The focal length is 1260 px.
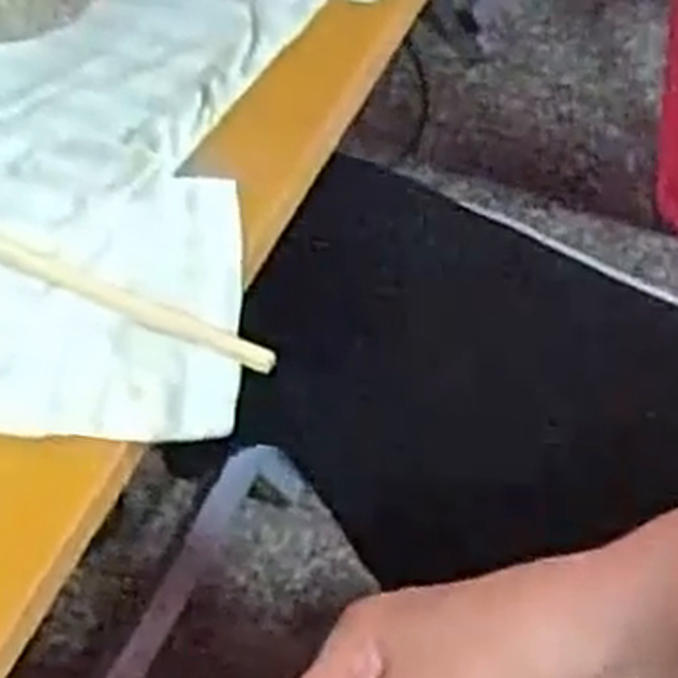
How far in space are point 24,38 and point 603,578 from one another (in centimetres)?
33.2

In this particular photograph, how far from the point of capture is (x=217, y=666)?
0.876m

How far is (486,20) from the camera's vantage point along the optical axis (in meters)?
1.146

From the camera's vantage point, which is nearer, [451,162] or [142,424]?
[142,424]

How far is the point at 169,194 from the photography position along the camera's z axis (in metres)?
0.468

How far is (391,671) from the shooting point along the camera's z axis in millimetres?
371

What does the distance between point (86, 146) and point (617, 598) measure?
26.7 centimetres

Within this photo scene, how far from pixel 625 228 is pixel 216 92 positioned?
62.1cm

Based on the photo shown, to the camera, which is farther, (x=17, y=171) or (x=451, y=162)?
(x=451, y=162)

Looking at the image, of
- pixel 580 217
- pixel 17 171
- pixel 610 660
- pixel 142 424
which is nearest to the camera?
pixel 610 660

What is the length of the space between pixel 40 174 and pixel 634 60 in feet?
2.589

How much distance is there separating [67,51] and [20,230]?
9.2 centimetres

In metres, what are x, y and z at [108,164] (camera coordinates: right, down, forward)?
(-0.089, -0.068, 0.487)

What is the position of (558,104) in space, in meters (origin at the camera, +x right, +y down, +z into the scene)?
(0.202, -0.215, 1.137)

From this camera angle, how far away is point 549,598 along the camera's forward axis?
0.363 m

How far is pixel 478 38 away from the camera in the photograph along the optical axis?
114.3 centimetres

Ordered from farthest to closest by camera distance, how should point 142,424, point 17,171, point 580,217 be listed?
point 580,217
point 17,171
point 142,424

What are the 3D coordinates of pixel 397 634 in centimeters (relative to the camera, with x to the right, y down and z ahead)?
(1.7, 8.5, 37.9)

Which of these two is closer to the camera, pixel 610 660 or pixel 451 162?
pixel 610 660

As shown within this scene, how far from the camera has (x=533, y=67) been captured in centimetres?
114.4

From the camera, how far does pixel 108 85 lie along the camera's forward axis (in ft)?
1.676

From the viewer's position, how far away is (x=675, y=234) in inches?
41.61

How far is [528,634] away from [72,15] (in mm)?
327
